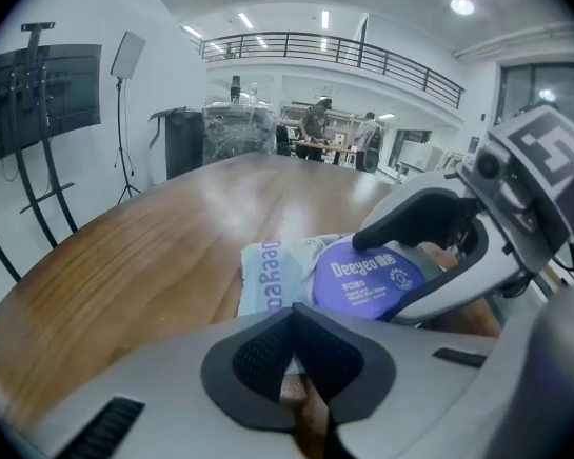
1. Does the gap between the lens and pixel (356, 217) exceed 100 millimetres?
Yes
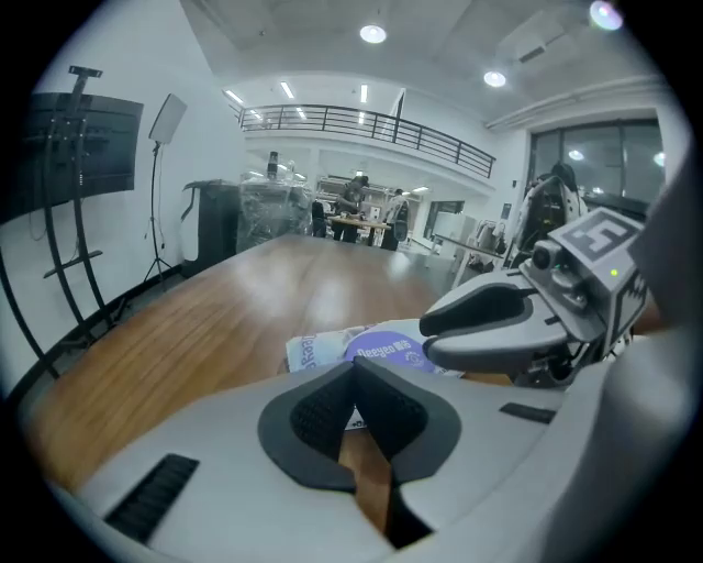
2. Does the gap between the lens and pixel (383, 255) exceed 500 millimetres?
Yes
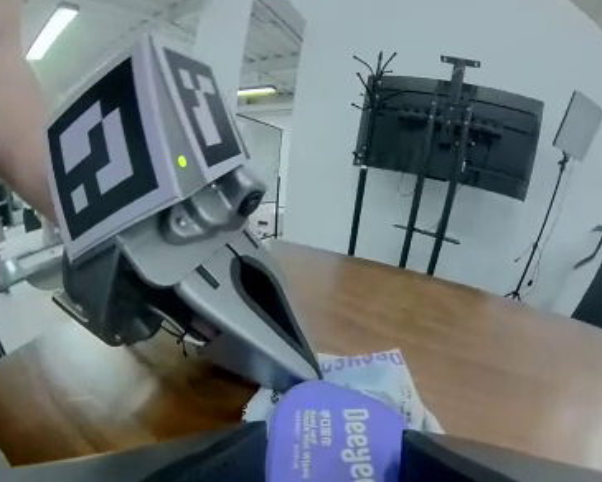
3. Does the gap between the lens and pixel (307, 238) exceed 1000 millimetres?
Yes
